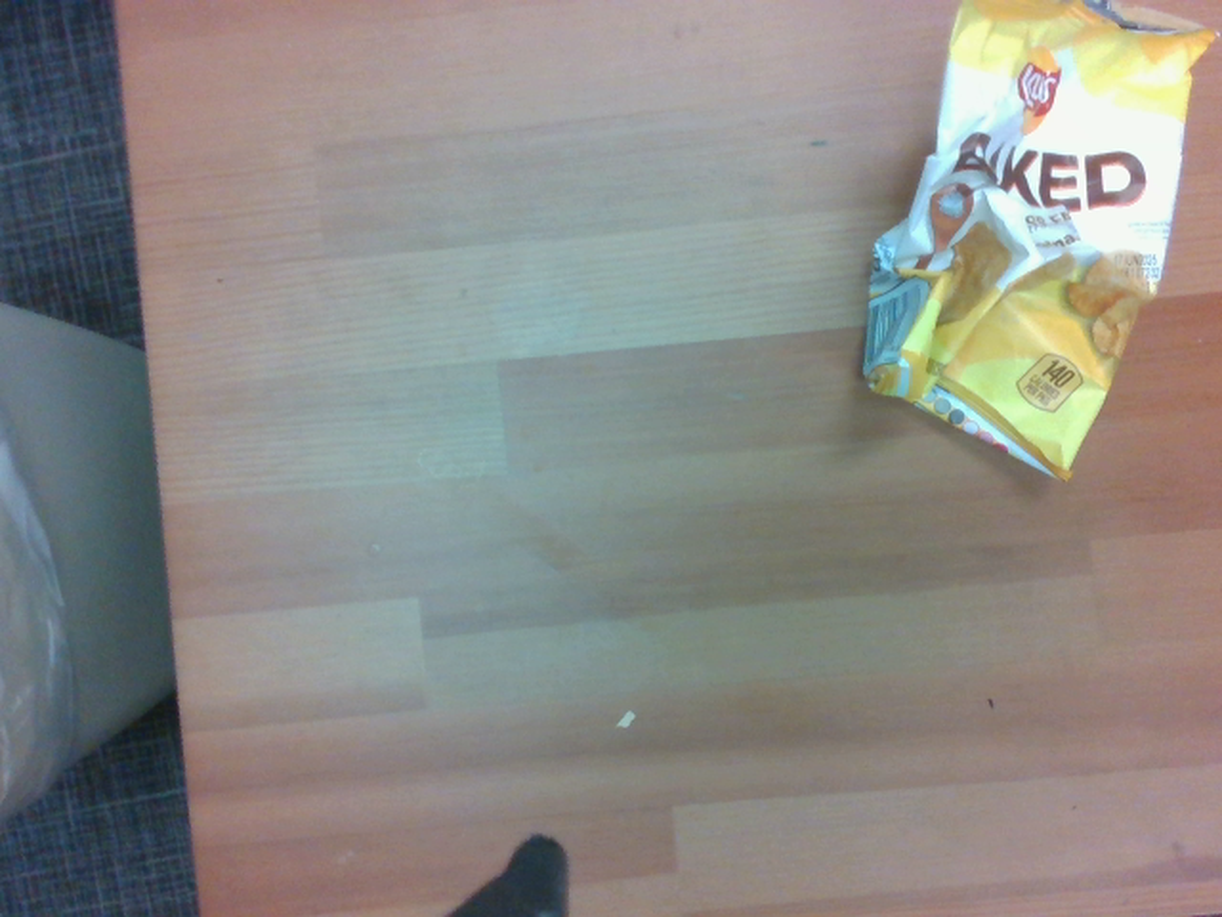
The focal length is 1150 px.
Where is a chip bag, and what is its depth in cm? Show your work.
Position in the image: (1024, 251)
Opposite edges: (921, 177), (1164, 263)
Span in pixels = √((1164 - 921)² + (263 - 177)²) = 258 px
True span ≈ 8.9 cm
Distance = focal length · true span / span in pixels = 1150 · 8.9 / 258 = 39.7 cm
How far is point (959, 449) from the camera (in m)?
0.432
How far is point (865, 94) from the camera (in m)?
0.433
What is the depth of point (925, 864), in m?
0.430
